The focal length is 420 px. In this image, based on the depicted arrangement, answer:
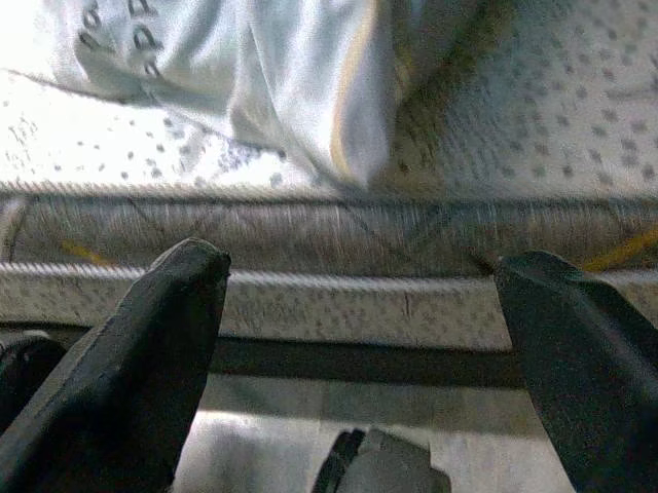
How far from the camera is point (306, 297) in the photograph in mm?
315

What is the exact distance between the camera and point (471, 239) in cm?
25.0

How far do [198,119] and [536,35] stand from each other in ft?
0.836

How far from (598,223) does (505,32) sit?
17.0 cm

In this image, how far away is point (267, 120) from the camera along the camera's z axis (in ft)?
0.781

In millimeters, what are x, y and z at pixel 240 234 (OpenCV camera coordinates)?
(-58, -6, 273)

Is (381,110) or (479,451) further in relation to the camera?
(479,451)

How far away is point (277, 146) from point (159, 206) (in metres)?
0.086

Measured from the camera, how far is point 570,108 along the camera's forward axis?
267 mm

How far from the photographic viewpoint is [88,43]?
0.913ft

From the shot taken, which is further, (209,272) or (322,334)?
(322,334)

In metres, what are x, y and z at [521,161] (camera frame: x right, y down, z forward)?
(0.115, -0.050, 0.249)

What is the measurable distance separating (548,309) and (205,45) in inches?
9.36

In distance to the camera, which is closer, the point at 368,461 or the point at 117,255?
the point at 368,461

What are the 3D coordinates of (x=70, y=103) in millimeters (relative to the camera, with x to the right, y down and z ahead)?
(-204, -112, 329)

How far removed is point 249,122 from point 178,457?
0.217 metres

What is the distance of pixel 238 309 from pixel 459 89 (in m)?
0.242

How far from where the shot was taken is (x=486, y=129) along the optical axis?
266 mm

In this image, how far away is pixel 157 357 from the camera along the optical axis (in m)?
0.064

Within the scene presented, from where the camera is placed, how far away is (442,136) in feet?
0.877

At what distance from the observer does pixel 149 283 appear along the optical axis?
0.072 metres

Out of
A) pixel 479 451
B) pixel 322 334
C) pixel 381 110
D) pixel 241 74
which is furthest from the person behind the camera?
pixel 479 451

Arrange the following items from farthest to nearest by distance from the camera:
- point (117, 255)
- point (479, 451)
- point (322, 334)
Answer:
point (479, 451)
point (322, 334)
point (117, 255)
